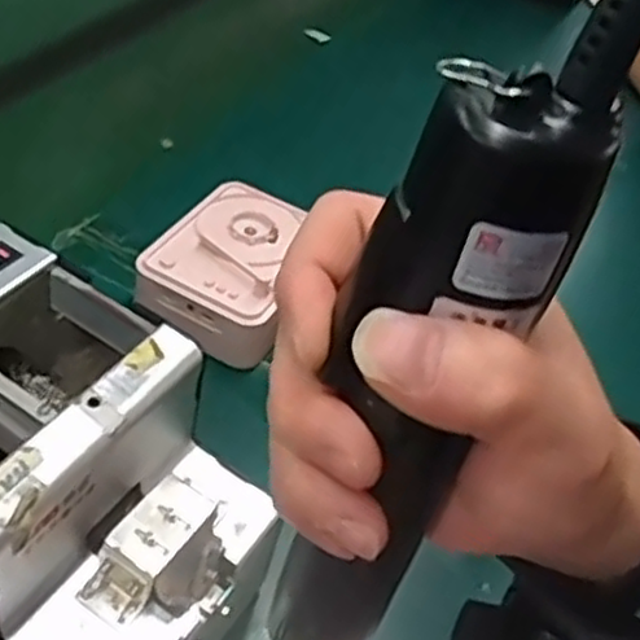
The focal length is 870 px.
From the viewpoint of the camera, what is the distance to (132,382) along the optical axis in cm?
34.5

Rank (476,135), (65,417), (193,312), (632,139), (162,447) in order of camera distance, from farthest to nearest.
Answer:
(632,139), (193,312), (162,447), (65,417), (476,135)

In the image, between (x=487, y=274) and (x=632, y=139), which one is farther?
(x=632, y=139)

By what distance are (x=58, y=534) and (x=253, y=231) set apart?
0.281m

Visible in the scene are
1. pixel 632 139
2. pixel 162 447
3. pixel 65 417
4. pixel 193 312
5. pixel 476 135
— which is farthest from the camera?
pixel 632 139

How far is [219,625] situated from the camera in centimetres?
37.3

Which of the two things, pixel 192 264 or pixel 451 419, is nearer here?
pixel 451 419

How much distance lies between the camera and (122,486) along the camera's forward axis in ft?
1.266

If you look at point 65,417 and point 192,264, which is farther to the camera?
point 192,264

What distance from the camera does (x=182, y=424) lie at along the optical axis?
41.2cm

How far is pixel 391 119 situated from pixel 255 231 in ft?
1.794

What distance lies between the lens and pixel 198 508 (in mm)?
364

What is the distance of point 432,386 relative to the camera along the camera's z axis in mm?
178

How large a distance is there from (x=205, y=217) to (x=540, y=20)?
70.5 cm

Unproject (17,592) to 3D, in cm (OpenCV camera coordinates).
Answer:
(-12.0, 10.8, 34.1)

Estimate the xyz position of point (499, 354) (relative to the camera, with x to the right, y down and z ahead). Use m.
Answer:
(0.036, 0.007, 0.179)

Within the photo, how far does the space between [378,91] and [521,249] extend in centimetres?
94.5

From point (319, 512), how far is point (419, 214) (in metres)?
0.084

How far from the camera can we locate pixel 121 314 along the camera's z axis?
379 millimetres

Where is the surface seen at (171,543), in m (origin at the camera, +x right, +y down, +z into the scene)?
(-0.060, 0.089, 0.348)

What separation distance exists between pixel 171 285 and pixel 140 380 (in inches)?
8.01

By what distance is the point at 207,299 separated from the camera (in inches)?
21.25

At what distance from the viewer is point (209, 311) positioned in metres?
0.538
